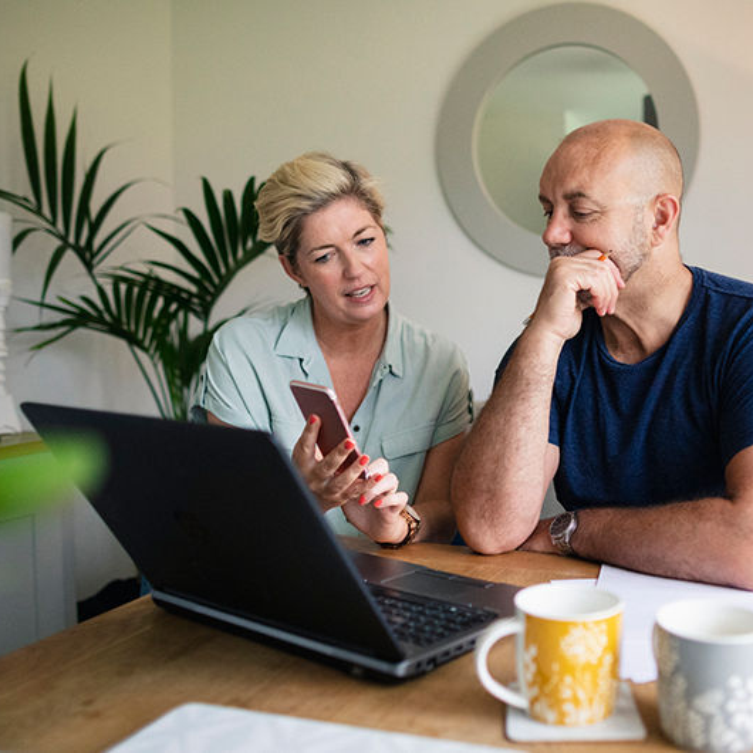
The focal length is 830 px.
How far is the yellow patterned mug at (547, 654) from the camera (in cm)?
63.7
